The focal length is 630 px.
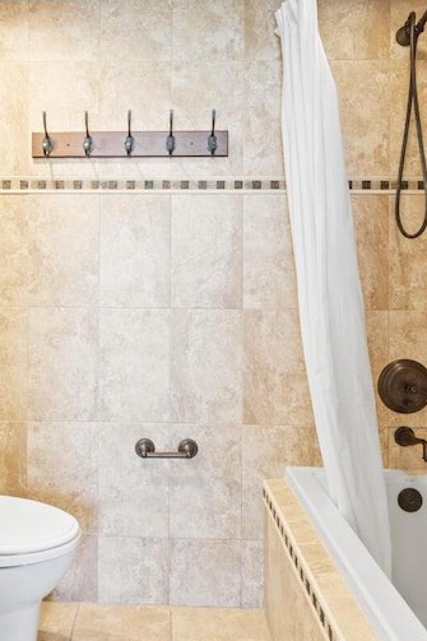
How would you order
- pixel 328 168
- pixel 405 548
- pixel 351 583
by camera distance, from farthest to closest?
1. pixel 405 548
2. pixel 328 168
3. pixel 351 583

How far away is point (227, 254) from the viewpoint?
2301mm

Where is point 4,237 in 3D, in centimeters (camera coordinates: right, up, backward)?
(-77, 30, -224)

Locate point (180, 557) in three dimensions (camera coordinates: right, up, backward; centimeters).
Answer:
(-13, -85, -239)

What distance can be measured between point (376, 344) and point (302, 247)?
53cm

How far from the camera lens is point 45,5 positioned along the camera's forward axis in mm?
2174

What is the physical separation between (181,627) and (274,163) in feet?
5.40

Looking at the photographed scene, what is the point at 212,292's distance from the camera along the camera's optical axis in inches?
90.9

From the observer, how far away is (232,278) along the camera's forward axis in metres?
2.31

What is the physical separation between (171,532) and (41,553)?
0.71 m

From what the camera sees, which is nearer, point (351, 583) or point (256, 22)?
point (351, 583)

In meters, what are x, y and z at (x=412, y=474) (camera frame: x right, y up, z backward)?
(0.68, -0.53, -2.37)

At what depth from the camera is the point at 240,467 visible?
237 centimetres

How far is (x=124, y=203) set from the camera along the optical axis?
225cm

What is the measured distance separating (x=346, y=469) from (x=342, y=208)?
78cm

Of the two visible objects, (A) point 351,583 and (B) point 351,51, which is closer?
(A) point 351,583

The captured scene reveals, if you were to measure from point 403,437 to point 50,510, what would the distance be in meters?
1.24

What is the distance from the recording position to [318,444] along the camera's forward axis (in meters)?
2.40

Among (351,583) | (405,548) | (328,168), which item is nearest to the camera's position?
(351,583)

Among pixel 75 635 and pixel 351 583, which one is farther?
pixel 75 635

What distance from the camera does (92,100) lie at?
87.0 inches

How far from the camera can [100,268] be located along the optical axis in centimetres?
227

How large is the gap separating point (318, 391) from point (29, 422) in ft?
3.42
